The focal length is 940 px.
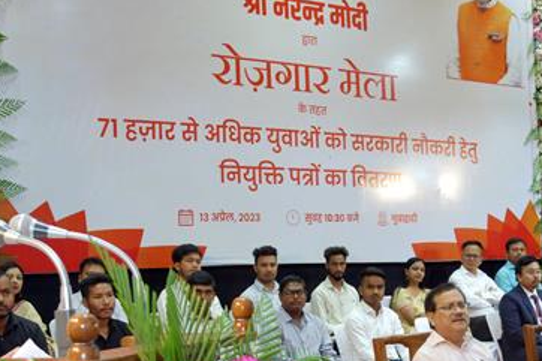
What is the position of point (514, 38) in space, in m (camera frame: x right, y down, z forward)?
(2.08, -1.21, 8.14)

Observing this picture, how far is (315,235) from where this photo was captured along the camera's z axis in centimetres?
662

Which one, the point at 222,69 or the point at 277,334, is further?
the point at 222,69

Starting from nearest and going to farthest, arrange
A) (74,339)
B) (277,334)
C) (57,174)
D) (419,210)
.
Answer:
(74,339) → (277,334) → (57,174) → (419,210)

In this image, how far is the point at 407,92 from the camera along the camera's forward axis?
7.35 metres

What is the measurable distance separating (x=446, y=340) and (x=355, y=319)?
2138 mm

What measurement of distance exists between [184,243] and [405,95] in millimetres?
2361

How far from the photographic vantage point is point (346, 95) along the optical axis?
22.9 ft

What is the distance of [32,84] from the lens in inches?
215

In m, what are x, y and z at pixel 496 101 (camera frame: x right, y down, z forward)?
(1.89, -0.66, 7.92)

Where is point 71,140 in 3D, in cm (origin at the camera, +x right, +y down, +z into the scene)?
(-117, -23, 557)

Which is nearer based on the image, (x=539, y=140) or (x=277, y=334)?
(x=277, y=334)

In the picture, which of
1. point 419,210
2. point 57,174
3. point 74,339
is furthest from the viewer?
point 419,210

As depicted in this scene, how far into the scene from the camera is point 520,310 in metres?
6.03

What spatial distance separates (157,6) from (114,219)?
1410mm

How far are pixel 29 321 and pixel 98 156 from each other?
1650 mm

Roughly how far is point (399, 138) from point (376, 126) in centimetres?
23

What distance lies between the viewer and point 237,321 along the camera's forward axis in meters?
1.40

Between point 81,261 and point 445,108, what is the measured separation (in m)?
3.40

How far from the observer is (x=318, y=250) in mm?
6611

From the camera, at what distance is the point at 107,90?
576cm

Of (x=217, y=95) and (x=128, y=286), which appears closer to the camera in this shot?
(x=128, y=286)

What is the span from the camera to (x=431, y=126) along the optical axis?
748cm
